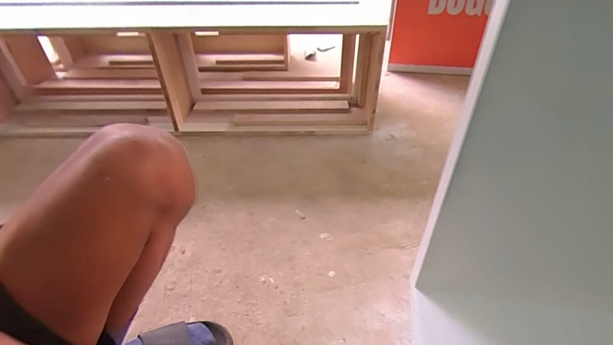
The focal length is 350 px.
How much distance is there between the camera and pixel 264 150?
1060 millimetres

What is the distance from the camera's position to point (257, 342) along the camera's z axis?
2.068 ft

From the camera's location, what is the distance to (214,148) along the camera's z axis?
1080 mm

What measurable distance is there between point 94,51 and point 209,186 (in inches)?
53.06

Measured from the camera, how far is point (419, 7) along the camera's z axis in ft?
4.078

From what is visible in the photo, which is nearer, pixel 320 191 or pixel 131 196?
pixel 131 196

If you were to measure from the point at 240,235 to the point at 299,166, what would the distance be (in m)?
0.285

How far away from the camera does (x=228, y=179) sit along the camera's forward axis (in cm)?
94.7

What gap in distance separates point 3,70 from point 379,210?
1.355 metres

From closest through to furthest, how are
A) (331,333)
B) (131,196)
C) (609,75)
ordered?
(609,75), (131,196), (331,333)

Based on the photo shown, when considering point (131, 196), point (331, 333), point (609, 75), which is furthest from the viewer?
point (331, 333)

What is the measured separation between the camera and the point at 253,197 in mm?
891

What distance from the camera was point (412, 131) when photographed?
43.78 inches

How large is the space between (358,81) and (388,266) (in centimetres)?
68.3

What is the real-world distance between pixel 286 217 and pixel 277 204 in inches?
1.95

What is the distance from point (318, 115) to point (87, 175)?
900 mm

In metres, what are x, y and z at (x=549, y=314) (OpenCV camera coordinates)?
(0.180, 0.105, 0.255)

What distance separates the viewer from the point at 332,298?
2.295ft

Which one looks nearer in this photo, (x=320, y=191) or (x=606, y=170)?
(x=606, y=170)

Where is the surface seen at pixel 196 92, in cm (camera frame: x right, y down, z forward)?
(-39.3, -28.6, 123.0)

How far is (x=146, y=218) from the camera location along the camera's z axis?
1.113 feet

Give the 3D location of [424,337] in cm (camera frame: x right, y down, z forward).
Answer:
(9.2, 12.8, 26.8)
